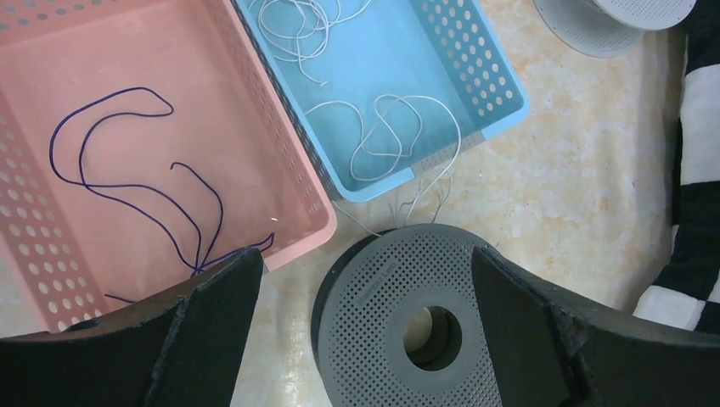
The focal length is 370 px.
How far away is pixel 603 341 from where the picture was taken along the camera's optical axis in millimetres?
65

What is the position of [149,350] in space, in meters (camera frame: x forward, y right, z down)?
(0.070, -0.042, 0.028)

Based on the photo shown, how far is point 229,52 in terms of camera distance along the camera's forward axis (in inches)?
14.10

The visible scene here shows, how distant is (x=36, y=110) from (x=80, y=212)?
99mm

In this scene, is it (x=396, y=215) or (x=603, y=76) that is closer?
(x=396, y=215)

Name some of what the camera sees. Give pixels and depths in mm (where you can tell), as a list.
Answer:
- dark cable [128, 187]
- white cable [395, 134]
- blue basket [502, 85]: 366 mm
- pink basket [170, 51]: 353 mm

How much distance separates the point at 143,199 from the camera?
0.33 m

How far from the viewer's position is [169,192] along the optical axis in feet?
1.11

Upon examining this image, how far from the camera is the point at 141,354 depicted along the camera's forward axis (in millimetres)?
67

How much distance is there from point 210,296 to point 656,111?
0.62 metres

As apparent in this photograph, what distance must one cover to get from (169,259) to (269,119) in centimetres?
15.6

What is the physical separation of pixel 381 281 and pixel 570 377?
0.24m

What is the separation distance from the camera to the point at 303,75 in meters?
0.38

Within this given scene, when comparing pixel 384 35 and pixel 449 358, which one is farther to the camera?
pixel 384 35

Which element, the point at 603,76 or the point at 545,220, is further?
the point at 603,76

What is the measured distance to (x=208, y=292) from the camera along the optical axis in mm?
96

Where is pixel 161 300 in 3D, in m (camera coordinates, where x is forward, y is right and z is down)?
(0.087, -0.049, 0.023)

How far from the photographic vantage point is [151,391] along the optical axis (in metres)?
0.07
